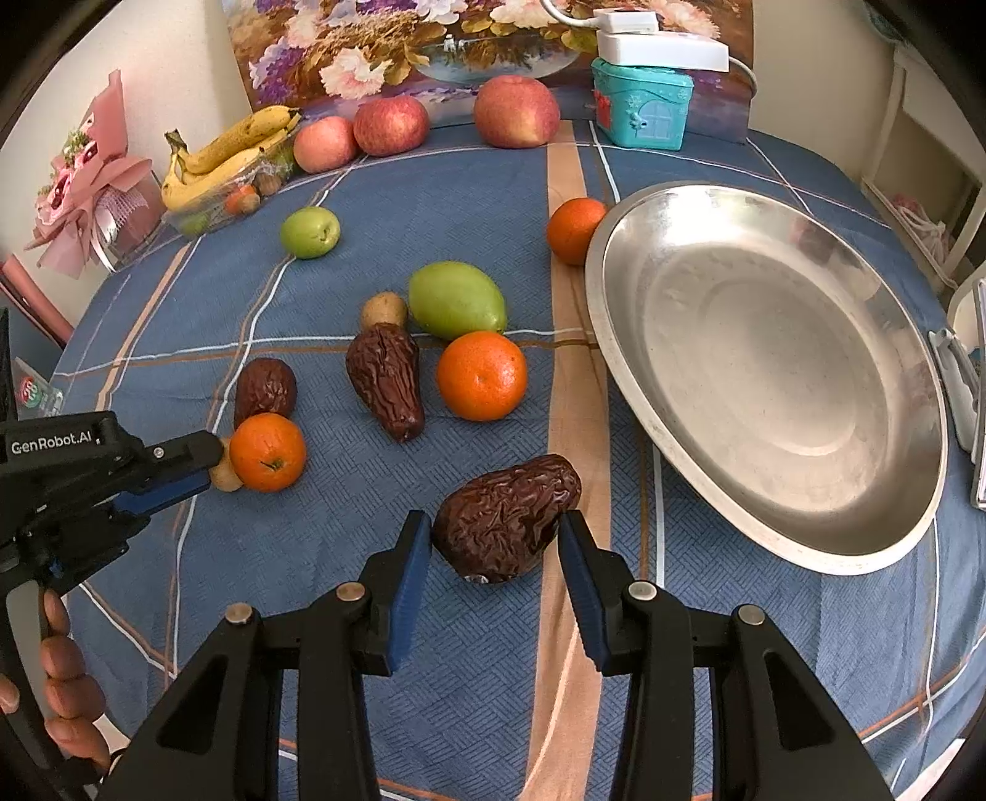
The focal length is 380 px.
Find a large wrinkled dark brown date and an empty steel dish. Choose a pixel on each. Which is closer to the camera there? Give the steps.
Large wrinkled dark brown date: pixel (511, 511), depth ≈ 11.3 cm
Empty steel dish: pixel (770, 370), depth ≈ 15.0 cm
Comparison: 11.3 < 15.0
Closer to the camera: large wrinkled dark brown date
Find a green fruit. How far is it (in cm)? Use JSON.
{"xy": [456, 299], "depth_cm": 15.3}
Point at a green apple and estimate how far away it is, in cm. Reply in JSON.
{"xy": [310, 230], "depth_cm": 20.9}
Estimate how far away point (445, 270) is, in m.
0.16
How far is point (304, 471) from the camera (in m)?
0.16
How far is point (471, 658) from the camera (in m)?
0.12
